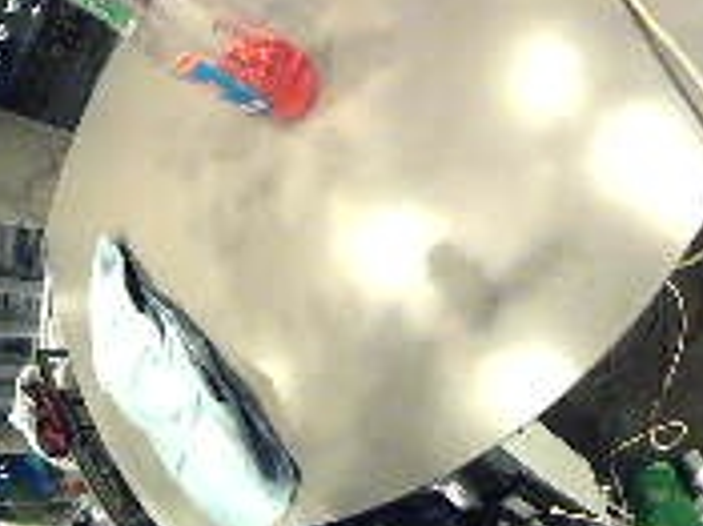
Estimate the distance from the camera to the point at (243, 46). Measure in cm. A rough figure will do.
16cm
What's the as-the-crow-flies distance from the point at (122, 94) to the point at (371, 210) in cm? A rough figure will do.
62cm
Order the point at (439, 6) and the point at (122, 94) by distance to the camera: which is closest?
the point at (439, 6)
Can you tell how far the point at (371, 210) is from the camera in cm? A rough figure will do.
22cm
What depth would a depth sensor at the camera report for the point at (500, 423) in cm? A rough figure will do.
19cm
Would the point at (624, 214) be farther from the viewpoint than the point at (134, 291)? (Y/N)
N
